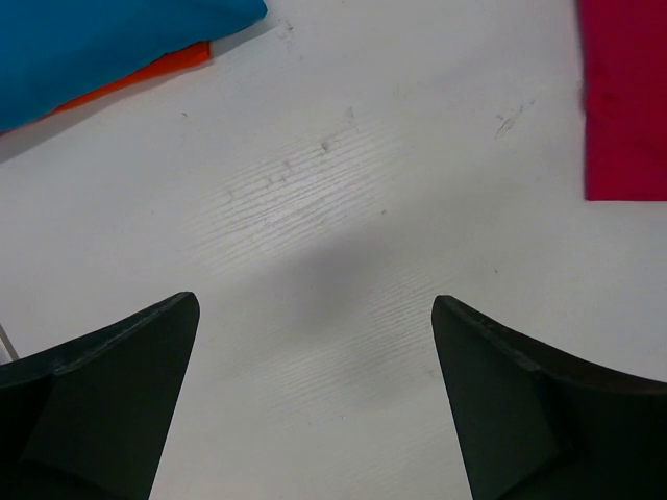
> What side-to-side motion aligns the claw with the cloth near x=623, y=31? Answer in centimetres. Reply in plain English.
For the fingers to line up with the cloth near x=623, y=31, the hand should shift 20.3cm to the right.
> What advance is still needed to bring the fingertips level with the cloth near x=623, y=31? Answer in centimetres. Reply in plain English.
The axial distance from the jaws to the cloth near x=623, y=31 is 21.0cm.
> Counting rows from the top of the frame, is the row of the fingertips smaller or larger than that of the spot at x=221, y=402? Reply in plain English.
The row number is smaller for the fingertips.
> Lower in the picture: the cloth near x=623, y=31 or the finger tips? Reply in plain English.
In the picture, the finger tips appear lower than the cloth near x=623, y=31.
